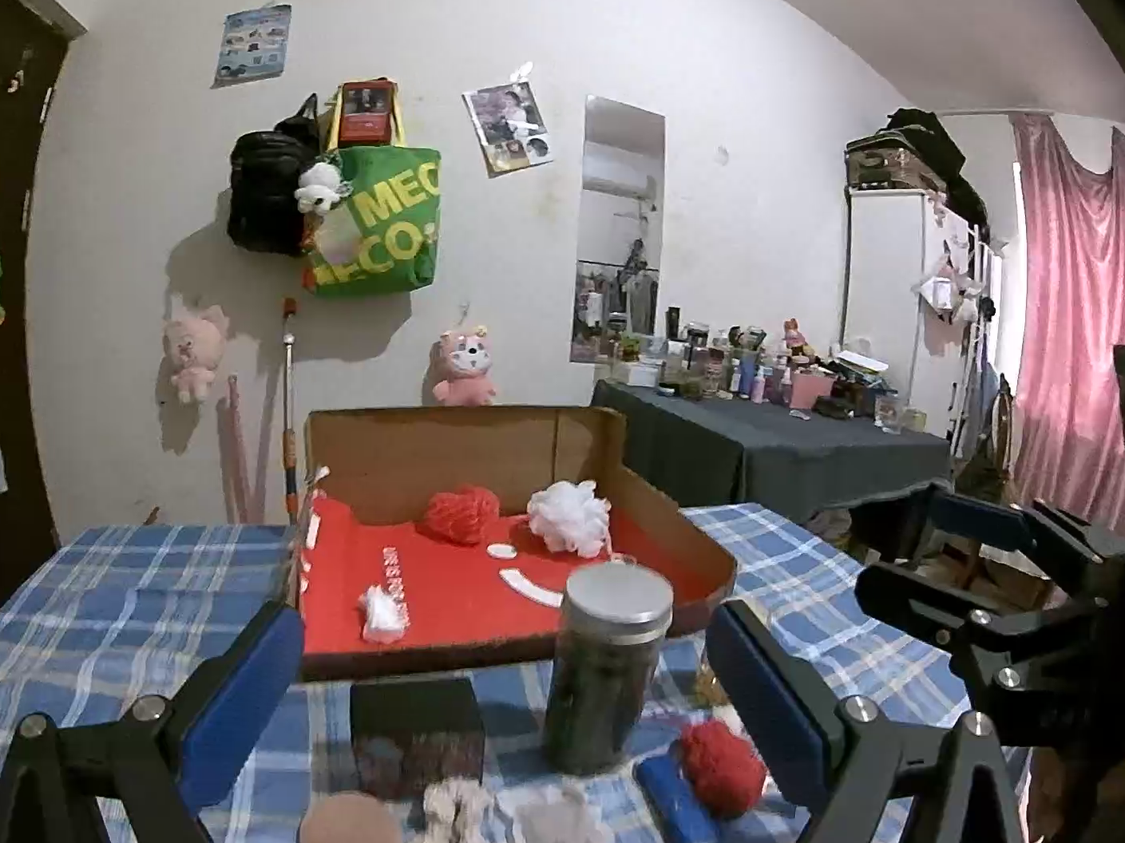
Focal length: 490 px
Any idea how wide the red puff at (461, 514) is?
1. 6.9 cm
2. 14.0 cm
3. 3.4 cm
1.
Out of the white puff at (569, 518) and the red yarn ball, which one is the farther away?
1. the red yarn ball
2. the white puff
2.
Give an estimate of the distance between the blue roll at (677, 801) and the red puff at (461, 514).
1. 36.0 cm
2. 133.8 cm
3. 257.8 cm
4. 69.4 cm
1.
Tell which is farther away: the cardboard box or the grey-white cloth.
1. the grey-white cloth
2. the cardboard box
2.
